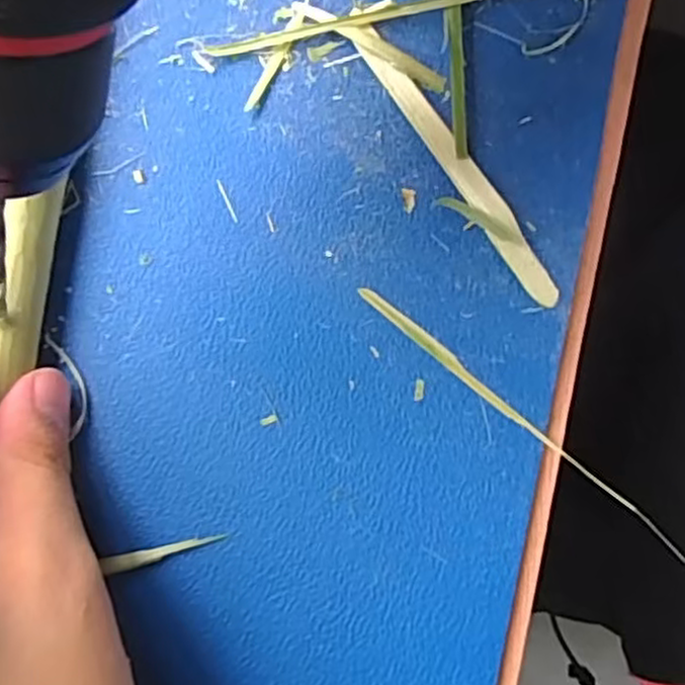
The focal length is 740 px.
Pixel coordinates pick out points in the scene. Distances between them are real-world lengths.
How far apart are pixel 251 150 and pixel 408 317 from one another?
2.64 inches

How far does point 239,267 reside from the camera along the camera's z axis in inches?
8.23

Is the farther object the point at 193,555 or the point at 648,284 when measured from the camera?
the point at 648,284

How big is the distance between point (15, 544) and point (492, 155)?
0.158 meters

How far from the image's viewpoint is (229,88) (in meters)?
0.218

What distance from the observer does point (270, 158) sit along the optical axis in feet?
0.704

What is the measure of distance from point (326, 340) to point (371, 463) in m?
0.036

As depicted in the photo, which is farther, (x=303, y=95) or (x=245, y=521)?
(x=303, y=95)

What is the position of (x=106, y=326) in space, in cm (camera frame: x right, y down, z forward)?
(-6.6, -0.5, 20.7)

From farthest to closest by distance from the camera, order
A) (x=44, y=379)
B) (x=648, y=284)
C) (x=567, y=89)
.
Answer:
(x=648, y=284), (x=567, y=89), (x=44, y=379)

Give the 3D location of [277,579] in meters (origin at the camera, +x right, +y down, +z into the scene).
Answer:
(-0.017, 0.062, 0.195)

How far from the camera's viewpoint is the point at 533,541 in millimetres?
197

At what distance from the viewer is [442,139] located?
0.697 ft

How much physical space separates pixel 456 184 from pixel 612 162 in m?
0.047

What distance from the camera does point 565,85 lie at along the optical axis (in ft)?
0.710

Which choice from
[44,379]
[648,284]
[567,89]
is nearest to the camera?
[44,379]

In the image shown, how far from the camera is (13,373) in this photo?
190mm

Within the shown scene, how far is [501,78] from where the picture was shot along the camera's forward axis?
8.55 inches

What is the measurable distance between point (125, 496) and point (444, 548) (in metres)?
0.086

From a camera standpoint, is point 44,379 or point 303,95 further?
point 303,95

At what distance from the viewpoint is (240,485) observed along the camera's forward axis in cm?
19.9

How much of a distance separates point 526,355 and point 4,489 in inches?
5.28

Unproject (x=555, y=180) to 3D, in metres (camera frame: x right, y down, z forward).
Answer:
(0.061, -0.046, 0.211)
